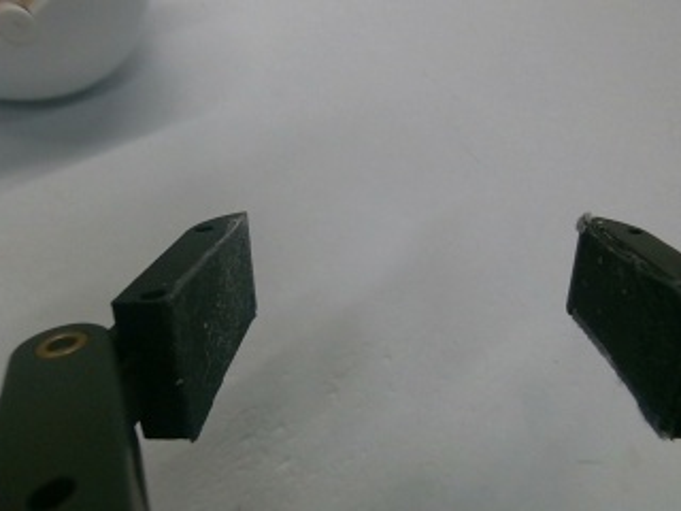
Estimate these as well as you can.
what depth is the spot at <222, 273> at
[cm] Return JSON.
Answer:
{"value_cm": 9.4}
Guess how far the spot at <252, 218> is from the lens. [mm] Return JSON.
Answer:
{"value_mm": 166}
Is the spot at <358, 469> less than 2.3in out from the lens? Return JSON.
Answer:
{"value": false}
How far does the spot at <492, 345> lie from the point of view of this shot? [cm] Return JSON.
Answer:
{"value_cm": 14.8}
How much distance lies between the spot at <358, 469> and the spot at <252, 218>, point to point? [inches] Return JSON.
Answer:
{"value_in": 3.5}
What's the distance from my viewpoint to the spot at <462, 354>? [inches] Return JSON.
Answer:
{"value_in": 5.7}
